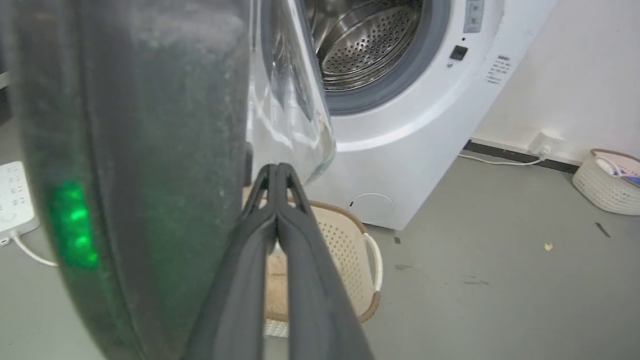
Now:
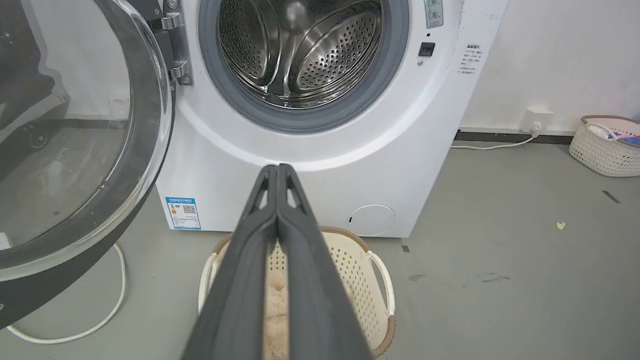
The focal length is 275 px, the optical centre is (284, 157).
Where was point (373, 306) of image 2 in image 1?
[361, 282]
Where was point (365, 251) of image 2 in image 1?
[361, 233]
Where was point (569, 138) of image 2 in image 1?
[575, 167]
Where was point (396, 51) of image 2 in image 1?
[429, 50]
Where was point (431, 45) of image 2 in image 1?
[464, 49]
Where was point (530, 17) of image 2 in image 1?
[564, 40]
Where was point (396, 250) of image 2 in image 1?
[388, 240]
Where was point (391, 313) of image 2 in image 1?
[377, 289]
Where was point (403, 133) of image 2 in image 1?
[418, 130]
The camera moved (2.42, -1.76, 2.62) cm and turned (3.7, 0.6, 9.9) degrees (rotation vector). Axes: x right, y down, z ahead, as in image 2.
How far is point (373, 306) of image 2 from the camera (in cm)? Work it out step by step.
In image 1: (361, 282)
Lens distortion: small
With the camera's turn undone = (361, 282) rotated by (-3.7, -0.6, -9.9) degrees = (383, 288)
Parallax in y = 288 − 306 = -18 px
Pixels from centre = 288 − 157 = 131 px
Depth = (focal length × move down − pixels from centre × move ahead) / parallax = (275 × (-1.76) − 131 × 2.62) / (-18) = (-484 − 343.22) / (-18) = -827.22 / (-18) = 46.0 cm
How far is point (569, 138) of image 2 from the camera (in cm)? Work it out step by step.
In image 1: (575, 167)
Lens distortion: too large to triangulate
Estimated depth ≈ 109.9 cm
